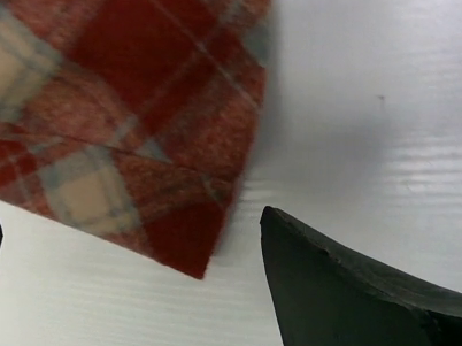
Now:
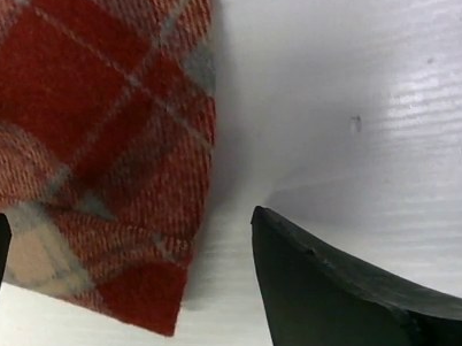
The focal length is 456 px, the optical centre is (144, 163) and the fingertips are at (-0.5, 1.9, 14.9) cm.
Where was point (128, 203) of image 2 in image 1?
[183, 150]
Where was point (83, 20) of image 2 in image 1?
out of view
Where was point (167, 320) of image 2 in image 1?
[201, 262]
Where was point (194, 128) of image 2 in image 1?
[246, 91]
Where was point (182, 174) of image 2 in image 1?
[231, 128]
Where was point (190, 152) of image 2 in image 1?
[240, 110]
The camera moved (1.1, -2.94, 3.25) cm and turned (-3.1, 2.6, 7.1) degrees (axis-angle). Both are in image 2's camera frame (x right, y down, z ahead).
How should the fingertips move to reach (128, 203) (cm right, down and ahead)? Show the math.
Match in image 1: (183, 150)
Lens distortion: small
With the camera's turn undone = (183, 150) rotated by (3.1, -2.6, -7.1) degrees = (159, 122)
Disparity in y = 122 - 203 = -81 px
Pixels from centre = 122 - 163 = -41 px
Depth = (focal length × move down - pixels from centre × move ahead) / disparity = (456 × (-2.94) - (-41) × 3.25) / (-81) = (-1340.64 - (-133.25)) / (-81) = -1207.39 / (-81) = 14.9 cm
Right of the camera = (x - centre x) × depth / focal length = (128 - 144) × 14.9 / 456 = -0.5 cm
Down from the camera = (y - centre y) × depth / focal length = (203 - 163) × 14.9 / 456 = 1.3 cm
From the fingertips = (right, down, depth) - fingertips = (-0.5, 1.3, 14.9) - (-0.5, 1.9, 14.9) = (0.0, -0.6, 0.0) cm
Would the fingertips close on that exact spot? yes
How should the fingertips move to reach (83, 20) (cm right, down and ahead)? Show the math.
Match in image 1: out of view, so can't triangulate
Depth ≈ 13.6 cm
Right of the camera = (x - centre x) × depth / focal length = (83 - 144) × 13.6 / 456 = -1.8 cm
Down from the camera = (y - centre y) × depth / focal length = (20 - 163) × 13.6 / 456 = -4.3 cm
From the fingertips = (right, down, depth) - fingertips = (-1.8, -4.3, 13.6) - (-0.5, 1.9, 14.9) = (-1.3, -6.2, -1.3) cm
Would the fingertips close on that exact spot? no
